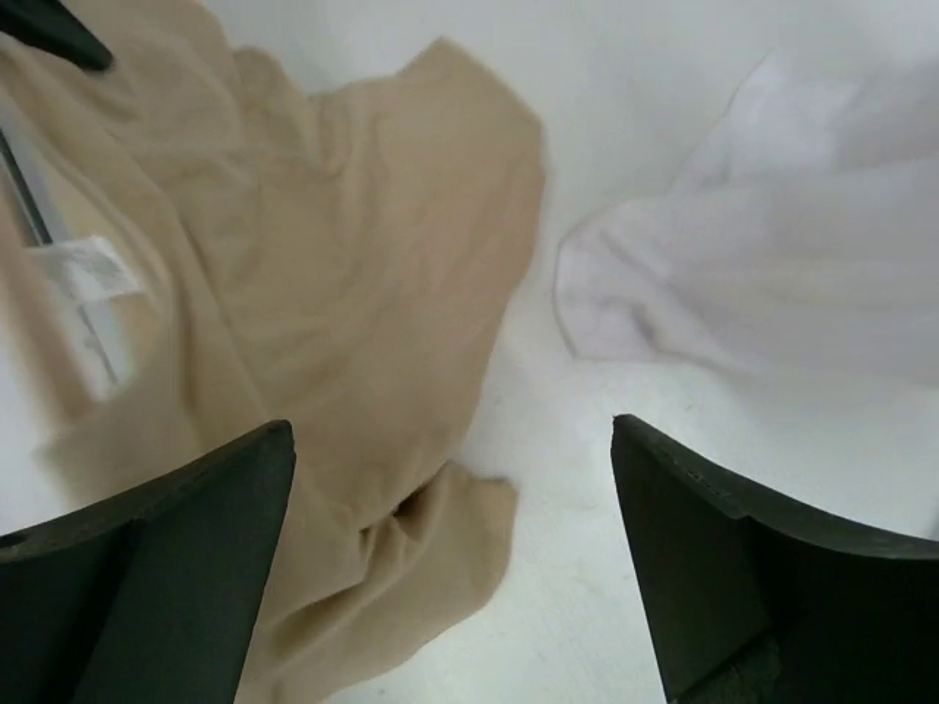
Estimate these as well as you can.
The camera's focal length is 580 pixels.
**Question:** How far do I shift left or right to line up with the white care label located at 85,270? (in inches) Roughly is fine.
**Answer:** 5 in to the left

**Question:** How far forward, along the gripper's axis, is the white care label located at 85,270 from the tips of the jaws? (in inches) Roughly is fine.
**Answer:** Approximately 3 in

